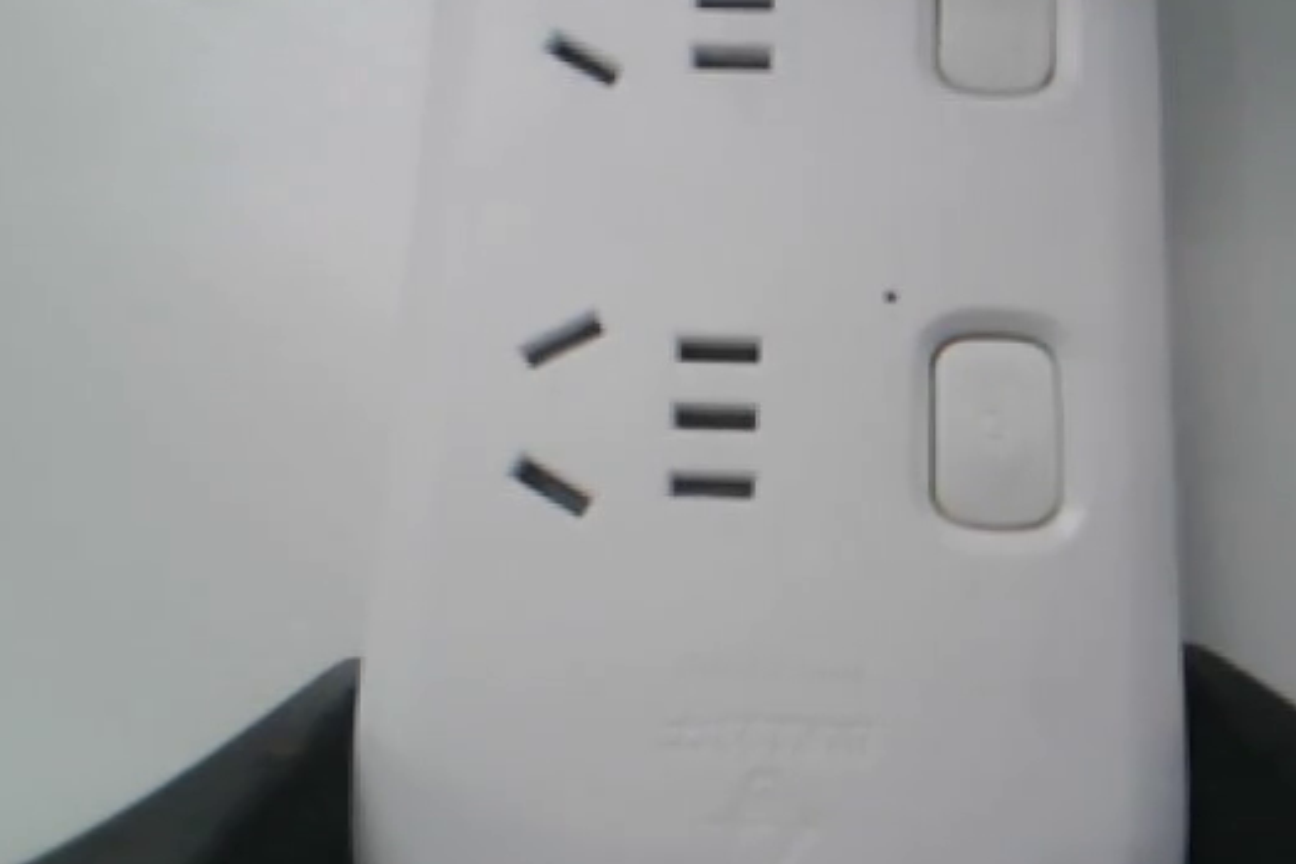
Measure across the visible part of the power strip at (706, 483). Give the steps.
Physical size ≈ 6.4 cm
Edges: (425, 483), (1173, 483)
Size in the image = 1173 − 425 = 748 px
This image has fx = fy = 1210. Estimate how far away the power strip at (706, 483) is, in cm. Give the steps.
Depth = focal length × physical size ÷ size in the image = 1210 × 6.4 ÷ 748 = 10.4 cm
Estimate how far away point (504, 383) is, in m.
0.105
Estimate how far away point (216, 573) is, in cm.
13.8
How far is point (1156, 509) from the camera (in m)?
0.104
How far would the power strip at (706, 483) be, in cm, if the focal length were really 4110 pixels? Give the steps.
Depth = focal length × physical size ÷ size in the image = 4110 × 6.4 ÷ 748 = 35.2 cm
